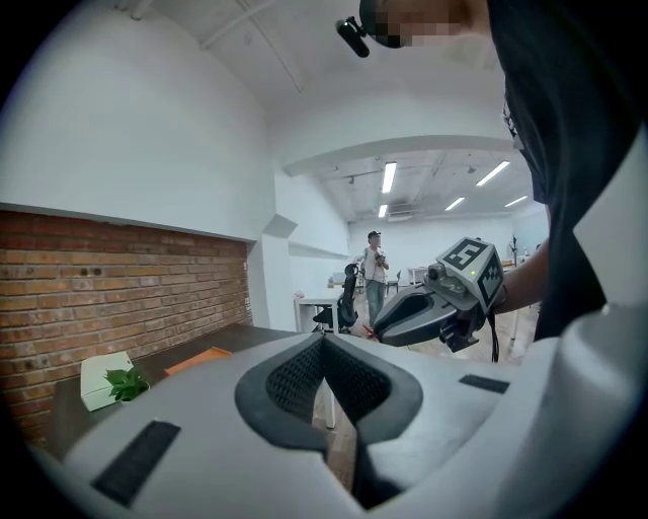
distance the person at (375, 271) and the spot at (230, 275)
2.20 metres
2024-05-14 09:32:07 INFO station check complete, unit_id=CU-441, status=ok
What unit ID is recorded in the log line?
The recorded unit ID is CU-441.
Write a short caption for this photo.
Gripper's view of a bright workspace
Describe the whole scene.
A wide-angle view looks past a pale gripper with dark, textured jaws into a bright white room with a low brick wall on the left. A dark surface along the wall holds a pale green box and a leafy green plant. Someone in dark clothing stands close on the right by another device with black-and-white markers, and another person stands farther back.
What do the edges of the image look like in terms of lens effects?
Dark corners with wide-angle distortion
